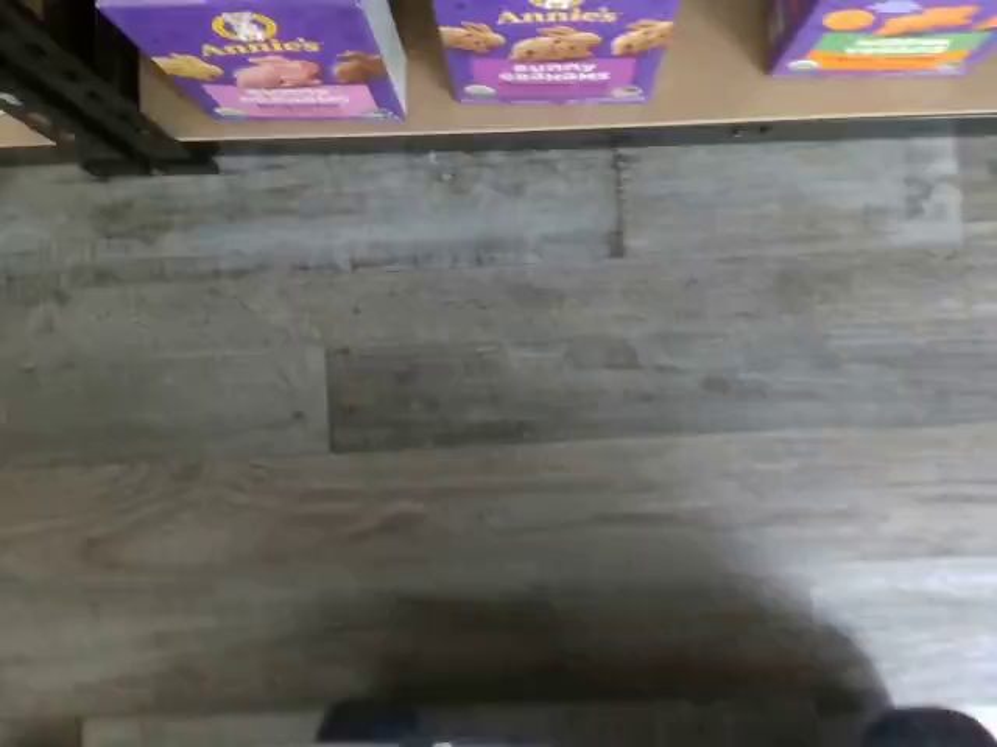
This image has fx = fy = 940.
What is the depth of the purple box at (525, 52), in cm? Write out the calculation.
True size ≈ 13.6 cm
Opposite edges: (446, 52), (664, 52)
Size in the image = 664 - 446 = 218 px
Distance from the camera = focal length · true size / size in the image = 940 · 13.6 / 218 = 58.6 cm
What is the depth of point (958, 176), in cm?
74.0
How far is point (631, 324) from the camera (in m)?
0.740
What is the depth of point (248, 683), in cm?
73.3
